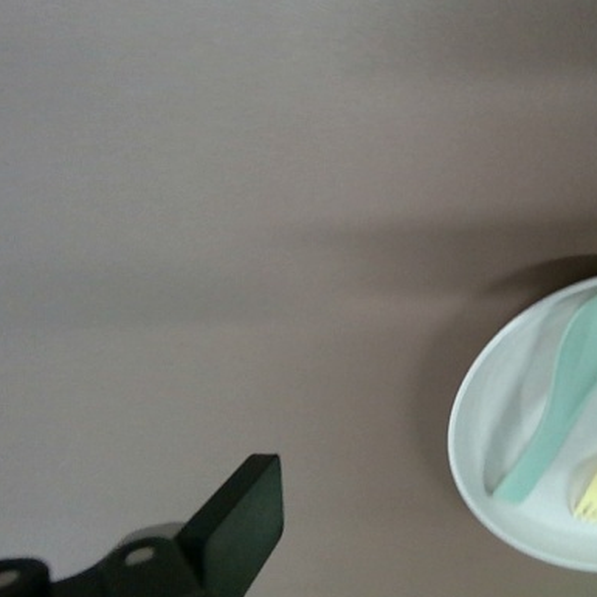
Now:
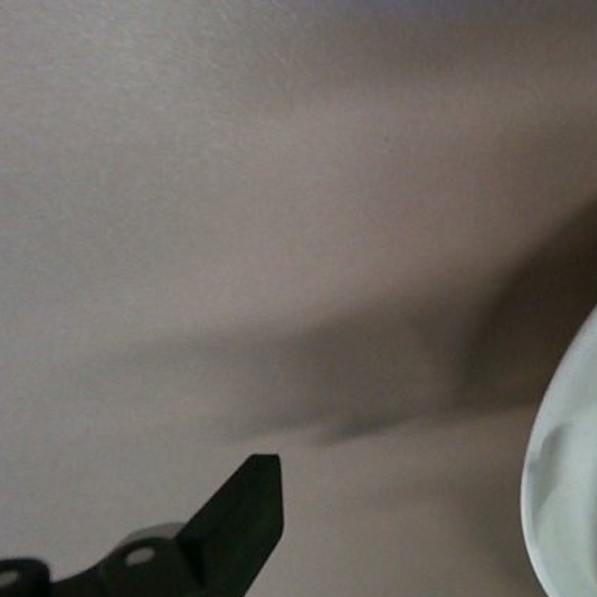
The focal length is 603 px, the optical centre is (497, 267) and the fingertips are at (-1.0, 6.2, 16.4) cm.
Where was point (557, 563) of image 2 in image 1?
[463, 462]
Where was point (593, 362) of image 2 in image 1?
[502, 352]
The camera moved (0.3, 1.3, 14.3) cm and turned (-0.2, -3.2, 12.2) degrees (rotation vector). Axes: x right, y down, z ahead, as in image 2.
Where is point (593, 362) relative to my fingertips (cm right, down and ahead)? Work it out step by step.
In image 1: (502, 352)
Lens distortion: small
Without the rotation = (502, 352) rotated by (0.2, 3.2, -12.2) degrees = (553, 344)
Shift in x = 553 - 593 = -40 px
Pixels from centre = 553 - 497 = 56 px
Depth = (focal length · move right - pixels from centre · move ahead) / shift = (603 · 0.3 - 56 · 14.3) / (-40) = (180.9 - 800.8) / (-40) = -619.9 / (-40) = 15.5 cm
Right of the camera = (x - centre x) · depth / focal length = (593 - 497) · 15.5 / 603 = 2.5 cm
Down from the camera = (y - centre y) · depth / focal length = (362 - 267) · 15.5 / 603 = 2.4 cm
From the fingertips = (right, down, depth) - fingertips = (2.5, 2.4, 15.5) - (-1.0, 6.2, 16.4) = (3.5, -3.8, -0.9) cm
Between the fingers? no
